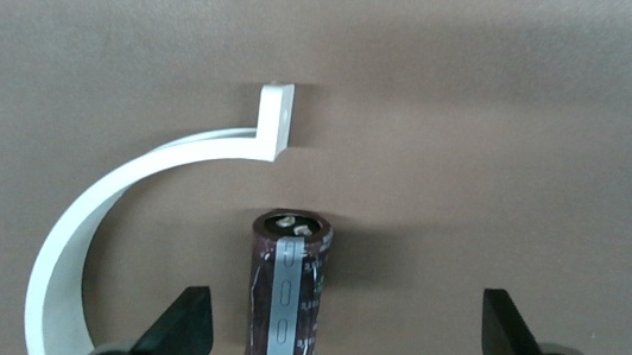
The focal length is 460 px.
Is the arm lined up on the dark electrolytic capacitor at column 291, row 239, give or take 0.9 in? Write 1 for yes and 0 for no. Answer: 0
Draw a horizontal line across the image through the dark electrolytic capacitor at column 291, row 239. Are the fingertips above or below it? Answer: below
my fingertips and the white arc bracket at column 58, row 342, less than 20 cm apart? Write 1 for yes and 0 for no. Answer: 1
